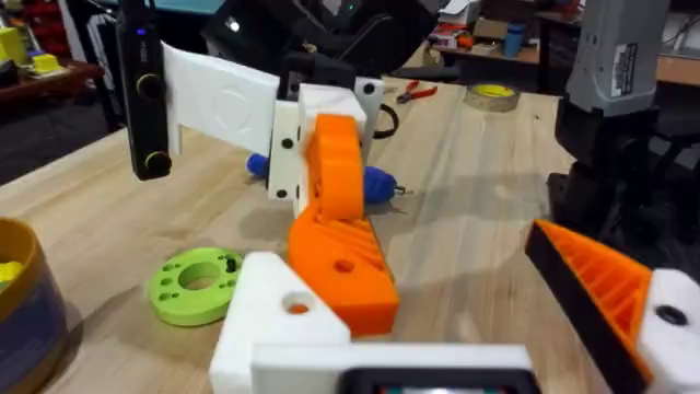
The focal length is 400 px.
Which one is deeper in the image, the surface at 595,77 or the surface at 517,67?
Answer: the surface at 517,67
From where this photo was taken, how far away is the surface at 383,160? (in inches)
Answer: 24.1 in
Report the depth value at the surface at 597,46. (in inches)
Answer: 14.1 in
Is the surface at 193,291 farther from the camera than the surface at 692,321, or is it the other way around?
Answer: the surface at 193,291
